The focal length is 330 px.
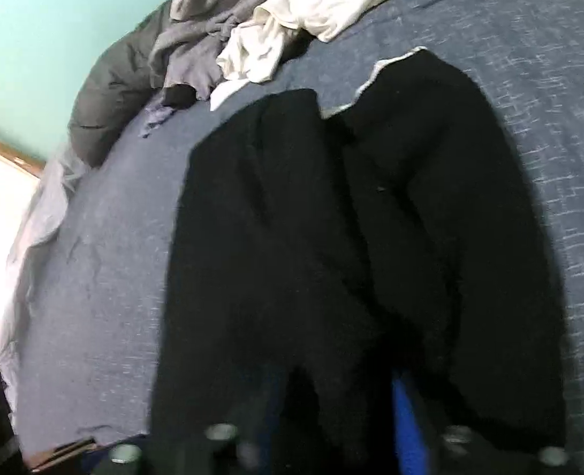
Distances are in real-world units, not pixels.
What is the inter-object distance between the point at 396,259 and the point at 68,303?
667 millimetres

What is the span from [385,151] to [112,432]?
36.5 centimetres

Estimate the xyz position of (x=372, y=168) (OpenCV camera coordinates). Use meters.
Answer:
(0.041, -0.037, 0.167)

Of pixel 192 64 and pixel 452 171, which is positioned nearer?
pixel 452 171

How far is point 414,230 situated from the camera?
141 millimetres

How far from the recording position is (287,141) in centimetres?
19.5

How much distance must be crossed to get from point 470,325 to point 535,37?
0.23 m

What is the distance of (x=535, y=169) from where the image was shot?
0.13 metres

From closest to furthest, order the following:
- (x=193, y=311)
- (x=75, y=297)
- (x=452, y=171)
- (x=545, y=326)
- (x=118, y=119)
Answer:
(x=545, y=326) → (x=452, y=171) → (x=193, y=311) → (x=75, y=297) → (x=118, y=119)

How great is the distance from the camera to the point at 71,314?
509 mm

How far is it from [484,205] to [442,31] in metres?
0.20

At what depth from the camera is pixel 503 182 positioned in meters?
0.13

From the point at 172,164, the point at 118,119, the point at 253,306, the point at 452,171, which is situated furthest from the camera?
the point at 118,119

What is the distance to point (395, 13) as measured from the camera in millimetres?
291

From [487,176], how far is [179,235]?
8.04 inches

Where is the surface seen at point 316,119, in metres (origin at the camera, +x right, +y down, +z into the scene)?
(0.013, -0.073, 0.194)

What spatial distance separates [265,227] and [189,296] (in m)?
0.07

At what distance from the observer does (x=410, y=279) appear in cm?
13.0

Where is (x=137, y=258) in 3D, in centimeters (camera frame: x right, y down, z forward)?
(-19.0, 2.0, 37.2)

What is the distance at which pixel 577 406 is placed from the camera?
77mm

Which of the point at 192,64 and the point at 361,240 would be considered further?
the point at 192,64

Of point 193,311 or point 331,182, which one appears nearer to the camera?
point 331,182

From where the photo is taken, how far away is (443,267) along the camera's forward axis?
13.1 cm
